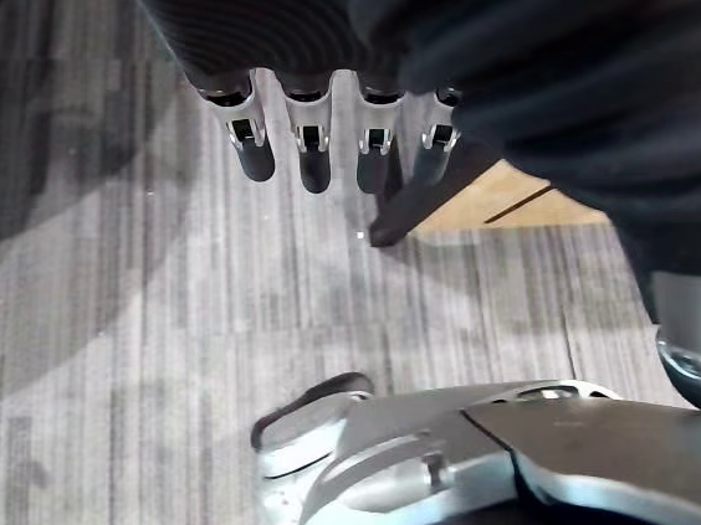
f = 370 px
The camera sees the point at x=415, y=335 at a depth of 23.8 inches.
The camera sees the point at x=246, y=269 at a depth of 23.1 inches.
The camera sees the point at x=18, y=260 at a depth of 21.1 inches.
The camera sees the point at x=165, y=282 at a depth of 22.1 inches.
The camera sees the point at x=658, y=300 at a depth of 3.6 inches.
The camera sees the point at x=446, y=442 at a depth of 4.7 inches.
